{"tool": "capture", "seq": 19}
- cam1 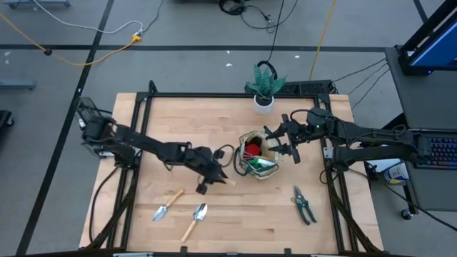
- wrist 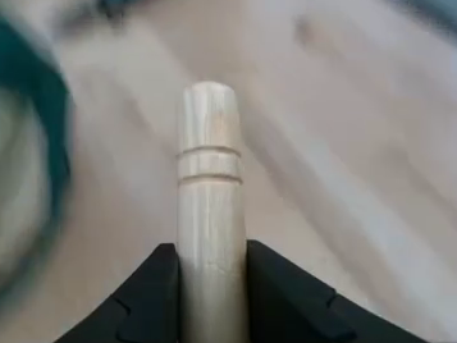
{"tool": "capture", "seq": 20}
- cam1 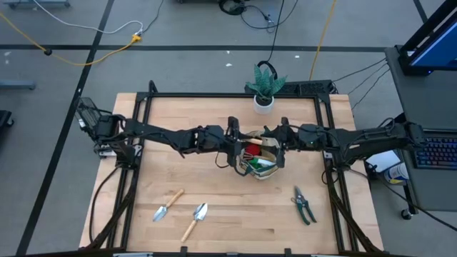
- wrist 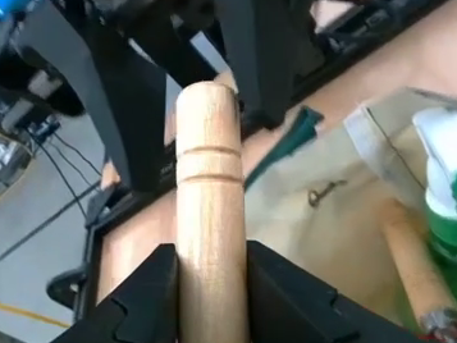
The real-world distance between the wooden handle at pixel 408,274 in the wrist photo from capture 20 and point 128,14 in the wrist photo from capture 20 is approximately 0.167 meters.
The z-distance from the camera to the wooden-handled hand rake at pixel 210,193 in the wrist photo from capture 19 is 0.096 meters.
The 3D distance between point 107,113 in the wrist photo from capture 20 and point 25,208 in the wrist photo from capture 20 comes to 3.656 meters.
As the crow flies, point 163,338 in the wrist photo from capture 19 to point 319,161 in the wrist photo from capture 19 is 0.215 meters.
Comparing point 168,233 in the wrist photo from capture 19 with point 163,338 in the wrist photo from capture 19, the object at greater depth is point 168,233 in the wrist photo from capture 19.
